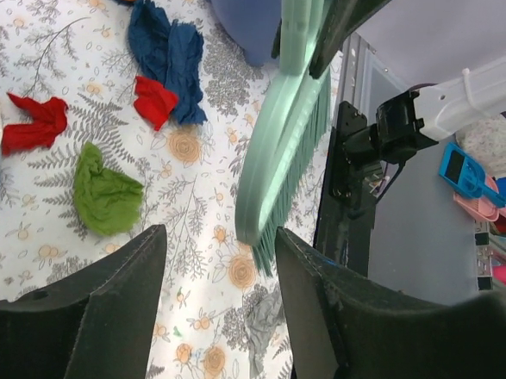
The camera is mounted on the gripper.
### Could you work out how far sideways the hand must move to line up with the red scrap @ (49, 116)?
Left by 173 millimetres.

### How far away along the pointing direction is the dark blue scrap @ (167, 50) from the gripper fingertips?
318 millimetres.

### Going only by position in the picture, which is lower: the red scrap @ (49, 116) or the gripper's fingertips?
The gripper's fingertips.

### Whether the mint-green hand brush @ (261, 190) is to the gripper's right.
Yes.

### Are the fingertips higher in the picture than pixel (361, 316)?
Yes.

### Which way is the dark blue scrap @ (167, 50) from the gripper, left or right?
Left.

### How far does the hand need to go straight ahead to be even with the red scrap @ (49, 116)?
190 millimetres.

